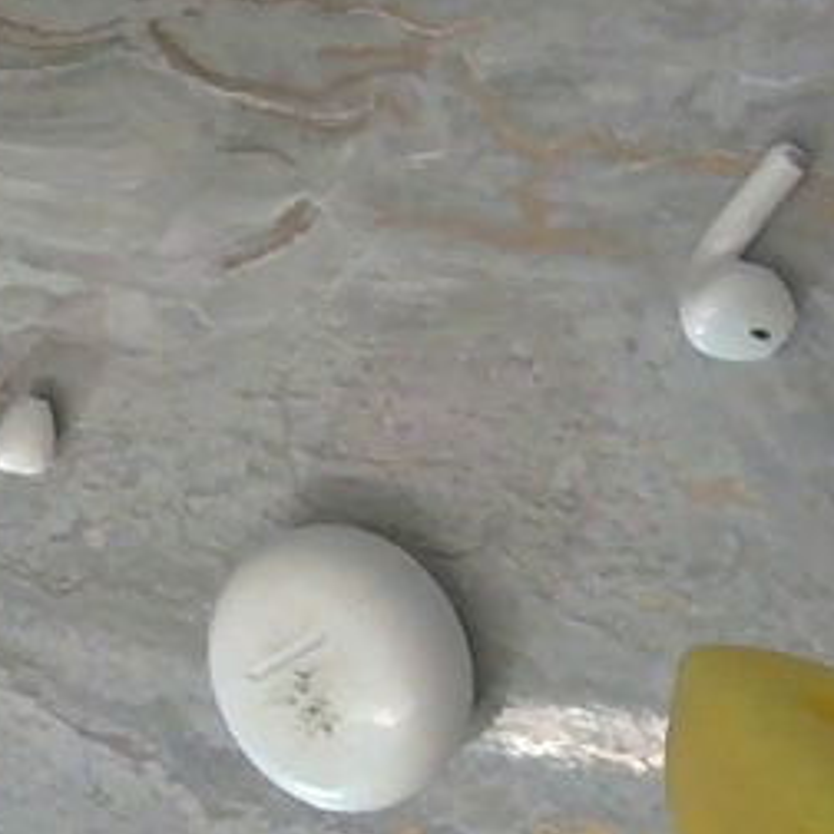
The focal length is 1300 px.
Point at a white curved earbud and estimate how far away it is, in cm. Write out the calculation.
Location: (736, 302)
Edge pixels: (733, 360), (749, 175)
Span in pixels = sqrt((749 - 733)^2 + (360 - 175)^2) = 186 px
Physical span: about 2.8 cm
Depth = focal length * physical span / span in pixels = 1300 * 2.8 / 186 = 19.6 cm
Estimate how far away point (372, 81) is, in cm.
23.2
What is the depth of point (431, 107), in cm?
22.6
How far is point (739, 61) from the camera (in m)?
0.20
